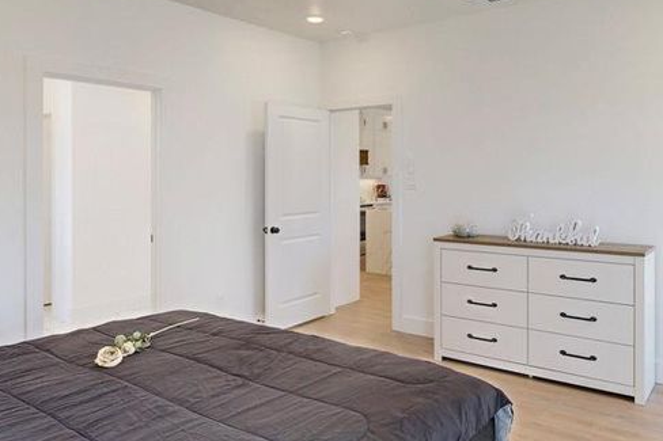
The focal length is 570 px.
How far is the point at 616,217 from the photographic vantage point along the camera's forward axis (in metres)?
4.03

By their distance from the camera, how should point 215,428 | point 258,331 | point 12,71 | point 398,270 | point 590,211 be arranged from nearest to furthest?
1. point 215,428
2. point 258,331
3. point 12,71
4. point 590,211
5. point 398,270

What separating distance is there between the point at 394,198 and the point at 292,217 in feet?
3.05

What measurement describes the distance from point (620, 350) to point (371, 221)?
4572mm

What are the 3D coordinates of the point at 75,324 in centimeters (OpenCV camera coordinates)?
(-225, 90, 503)

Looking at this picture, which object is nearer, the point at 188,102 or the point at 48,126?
the point at 188,102

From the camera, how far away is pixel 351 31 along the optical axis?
16.7ft

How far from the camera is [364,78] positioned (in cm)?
525

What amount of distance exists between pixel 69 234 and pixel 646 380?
4.65 meters

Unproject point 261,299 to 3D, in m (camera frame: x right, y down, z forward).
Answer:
(-0.63, 0.69, 5.12)

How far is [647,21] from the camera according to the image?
149 inches

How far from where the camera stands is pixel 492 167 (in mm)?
4551

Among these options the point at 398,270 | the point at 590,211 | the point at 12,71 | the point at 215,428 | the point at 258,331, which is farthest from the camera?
the point at 398,270

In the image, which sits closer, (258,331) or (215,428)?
(215,428)

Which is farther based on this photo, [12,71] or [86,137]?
[86,137]

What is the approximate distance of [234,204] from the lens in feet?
15.9

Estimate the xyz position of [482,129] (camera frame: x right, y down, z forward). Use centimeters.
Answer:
(123, -75, 459)

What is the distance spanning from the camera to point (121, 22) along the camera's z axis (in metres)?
3.88

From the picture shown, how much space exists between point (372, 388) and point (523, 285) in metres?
2.43

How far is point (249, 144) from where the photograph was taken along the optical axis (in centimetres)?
494

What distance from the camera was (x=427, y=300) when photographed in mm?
4982

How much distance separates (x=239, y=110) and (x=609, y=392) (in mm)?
3443

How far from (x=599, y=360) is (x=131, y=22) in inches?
154
